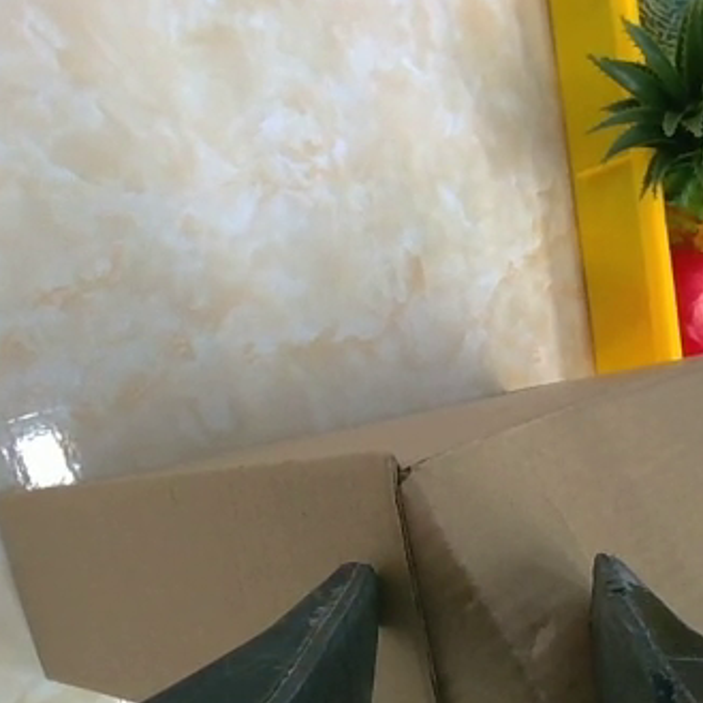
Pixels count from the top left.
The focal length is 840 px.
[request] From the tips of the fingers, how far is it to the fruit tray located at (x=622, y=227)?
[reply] approx. 15.1 in
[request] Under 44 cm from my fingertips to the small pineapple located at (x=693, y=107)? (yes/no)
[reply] yes
